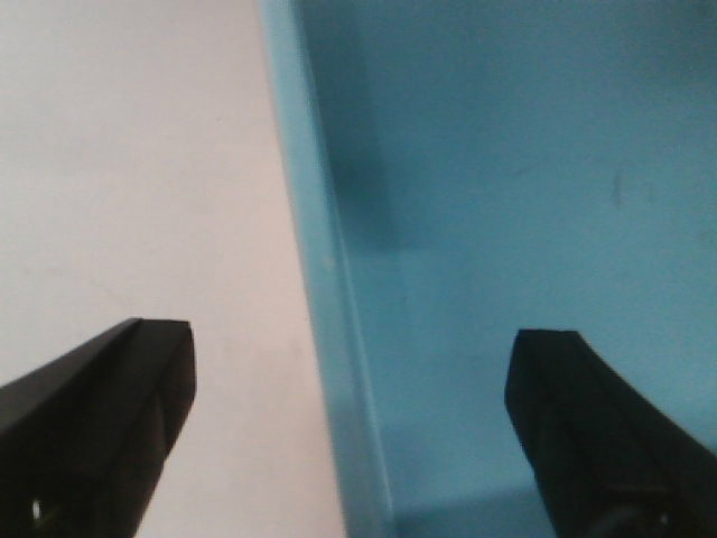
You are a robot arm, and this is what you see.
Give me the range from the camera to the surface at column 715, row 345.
Approx. 17.6 centimetres.
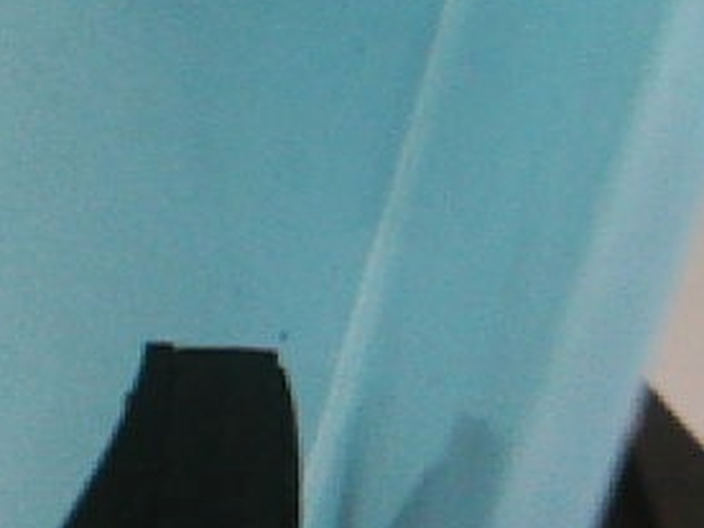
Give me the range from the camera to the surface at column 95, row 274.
Approx. 17.4 centimetres.
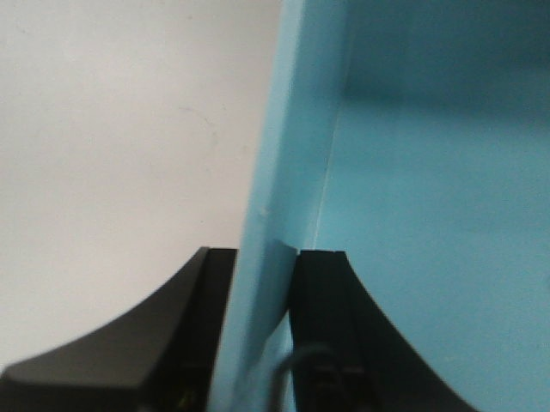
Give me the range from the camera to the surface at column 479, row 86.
Approx. 19.4 centimetres.
